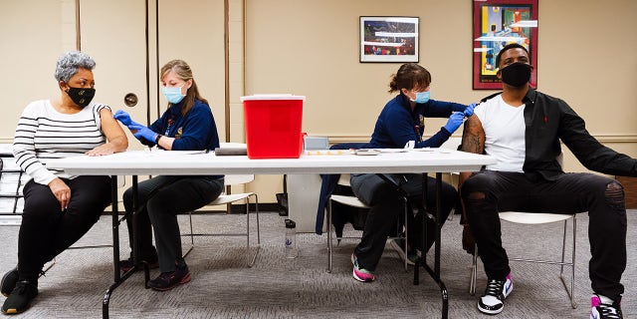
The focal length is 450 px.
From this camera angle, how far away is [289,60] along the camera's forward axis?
412cm

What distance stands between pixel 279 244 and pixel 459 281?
49.0 inches

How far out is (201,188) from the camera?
2209mm

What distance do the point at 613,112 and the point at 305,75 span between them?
9.65 ft

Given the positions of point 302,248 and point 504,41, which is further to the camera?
point 504,41

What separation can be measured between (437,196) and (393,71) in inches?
97.3

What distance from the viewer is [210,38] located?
13.1ft

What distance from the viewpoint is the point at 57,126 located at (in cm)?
217

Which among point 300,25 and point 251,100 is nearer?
point 251,100

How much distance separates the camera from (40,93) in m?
4.00

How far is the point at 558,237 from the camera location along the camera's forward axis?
10.4ft

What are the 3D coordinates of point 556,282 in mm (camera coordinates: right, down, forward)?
(1176, 607, 2244)

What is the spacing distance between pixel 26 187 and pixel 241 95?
7.17 feet

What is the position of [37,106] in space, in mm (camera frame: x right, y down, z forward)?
(-1353, -256, 2188)

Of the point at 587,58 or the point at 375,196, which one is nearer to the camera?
the point at 375,196

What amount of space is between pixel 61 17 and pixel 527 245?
4.16 meters

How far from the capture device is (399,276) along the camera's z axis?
2.36 m

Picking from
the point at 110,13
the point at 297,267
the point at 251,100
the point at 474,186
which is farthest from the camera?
the point at 110,13

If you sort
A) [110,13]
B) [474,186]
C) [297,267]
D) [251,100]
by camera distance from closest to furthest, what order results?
[251,100]
[474,186]
[297,267]
[110,13]

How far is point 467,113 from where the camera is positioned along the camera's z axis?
224cm

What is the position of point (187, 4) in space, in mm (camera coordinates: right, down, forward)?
(-1139, -1347, 3957)

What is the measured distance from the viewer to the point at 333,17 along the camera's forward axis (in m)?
4.11

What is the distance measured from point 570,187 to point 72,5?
3.99 m
